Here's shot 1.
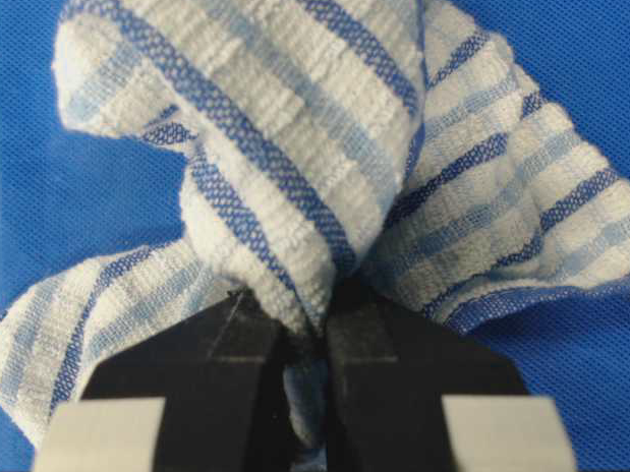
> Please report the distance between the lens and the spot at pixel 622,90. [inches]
6 in
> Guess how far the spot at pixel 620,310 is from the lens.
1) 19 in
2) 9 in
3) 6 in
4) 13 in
3
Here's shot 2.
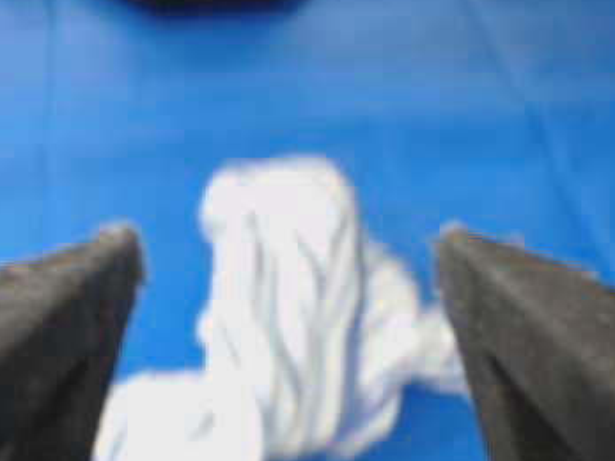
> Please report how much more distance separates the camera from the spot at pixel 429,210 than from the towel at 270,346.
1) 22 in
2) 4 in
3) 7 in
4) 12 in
3
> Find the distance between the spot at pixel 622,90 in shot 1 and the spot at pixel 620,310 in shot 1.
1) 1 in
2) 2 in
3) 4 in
2
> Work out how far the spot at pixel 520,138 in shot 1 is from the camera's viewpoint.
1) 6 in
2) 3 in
1
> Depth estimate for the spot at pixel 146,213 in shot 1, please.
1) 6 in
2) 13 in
1
